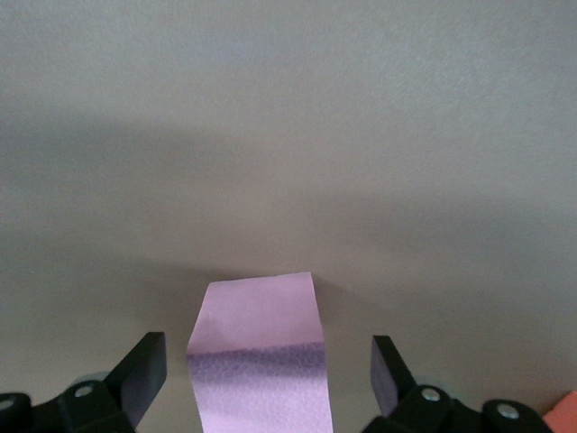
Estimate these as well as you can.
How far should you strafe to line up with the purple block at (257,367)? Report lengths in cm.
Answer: left by 0.3 cm
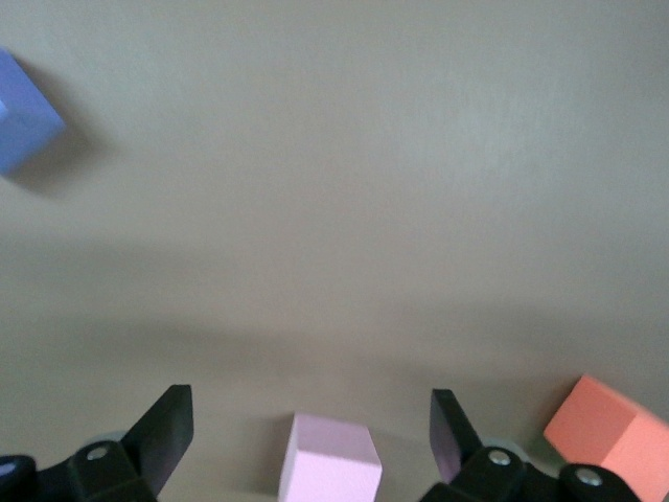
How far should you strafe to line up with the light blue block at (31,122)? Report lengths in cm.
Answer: left by 17.9 cm
